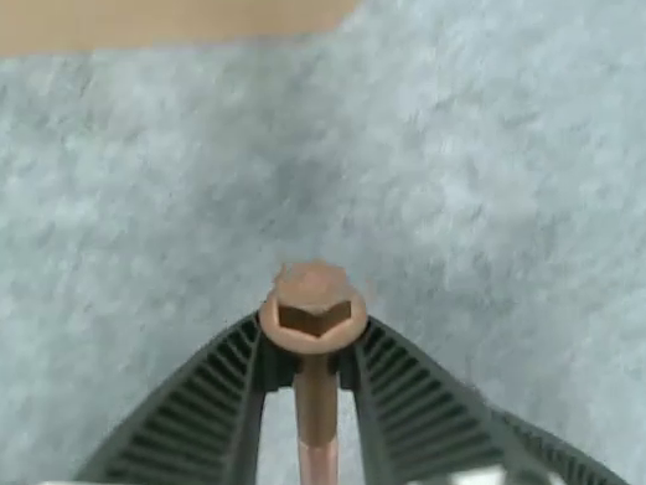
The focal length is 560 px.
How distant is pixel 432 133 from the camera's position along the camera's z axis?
338 mm

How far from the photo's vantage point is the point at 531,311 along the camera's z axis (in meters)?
0.36

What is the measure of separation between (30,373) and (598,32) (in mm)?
418

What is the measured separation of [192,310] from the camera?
0.901 feet

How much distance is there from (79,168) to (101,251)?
39 mm

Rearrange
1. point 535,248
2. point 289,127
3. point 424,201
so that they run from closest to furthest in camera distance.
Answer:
point 289,127 < point 424,201 < point 535,248

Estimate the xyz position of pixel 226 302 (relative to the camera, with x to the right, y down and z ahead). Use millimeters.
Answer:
(-48, 29, 281)

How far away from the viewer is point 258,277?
0.29m

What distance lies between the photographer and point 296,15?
0.919ft

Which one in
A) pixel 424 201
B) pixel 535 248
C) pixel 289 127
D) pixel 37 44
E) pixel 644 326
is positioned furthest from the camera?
pixel 644 326

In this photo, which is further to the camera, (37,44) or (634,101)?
(634,101)

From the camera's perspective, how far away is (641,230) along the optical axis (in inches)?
15.83

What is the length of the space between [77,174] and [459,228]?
21.2 cm

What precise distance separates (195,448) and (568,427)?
336 millimetres

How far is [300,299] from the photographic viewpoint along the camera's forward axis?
0.355 ft

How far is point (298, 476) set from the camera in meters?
0.29

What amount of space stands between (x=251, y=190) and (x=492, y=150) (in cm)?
16.3

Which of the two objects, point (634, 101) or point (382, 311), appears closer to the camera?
point (382, 311)

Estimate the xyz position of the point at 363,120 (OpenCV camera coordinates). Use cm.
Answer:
(2.4, -7.0, 32.0)

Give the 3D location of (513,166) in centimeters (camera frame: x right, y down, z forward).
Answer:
(12.5, -4.9, 36.1)

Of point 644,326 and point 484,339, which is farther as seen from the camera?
point 644,326

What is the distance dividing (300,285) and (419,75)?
260mm

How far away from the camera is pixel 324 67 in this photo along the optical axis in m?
0.31
